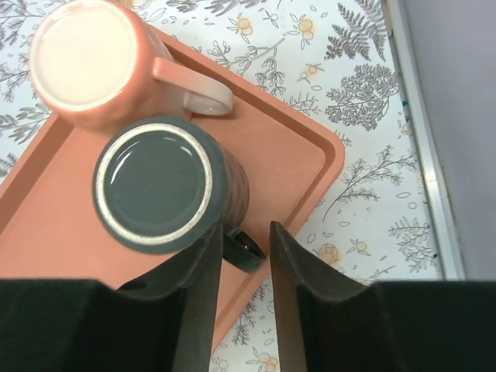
Operator: Does forward motion of 3 in put the gripper's fingertips on the near side of the point level with the dark mug at 166,181?
(A) No
(B) Yes
Robot: (A) No
Operator: do the fingertips overshoot the pink mug at 104,71 when the gripper goes 2 in forward?
(A) No
(B) Yes
Robot: (A) No
Operator: what side of the dark mug at 166,181 is the gripper on, horizontally speaking, in this image?
(A) left
(B) right
Robot: (B) right
